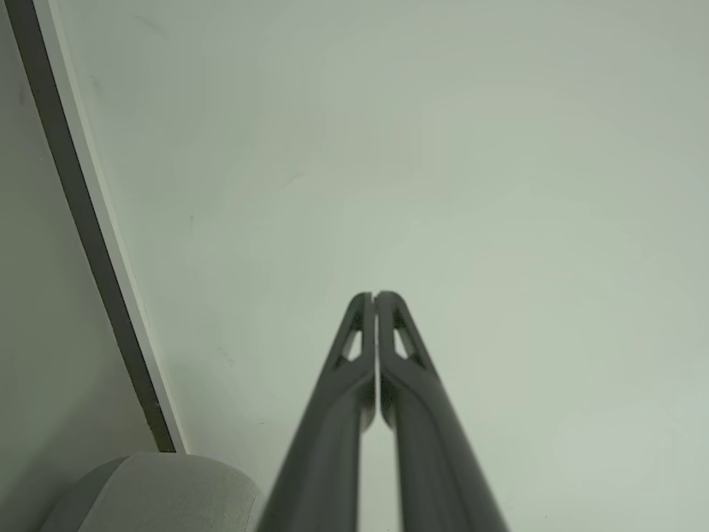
distance camera the point at x=600, y=167
Answer: ~59.4 centimetres
Has the point at x=121, y=180 got more than 110 centimetres of space between it and the camera? (yes/no)
Answer: no
Find which of the point at x=694, y=498 and the point at x=486, y=218 lies farther from the camera.
Answer: the point at x=694, y=498
Answer this for the image: the point at x=16, y=240 closer to the camera than the point at x=157, y=455? (yes/no)
Answer: yes
How far back from the lens is the point at x=428, y=322?
Answer: ~74.6 centimetres
Find the real distance, not the image one, between the point at x=600, y=167 and the point at x=694, y=498.
Answer: ~89.3 centimetres
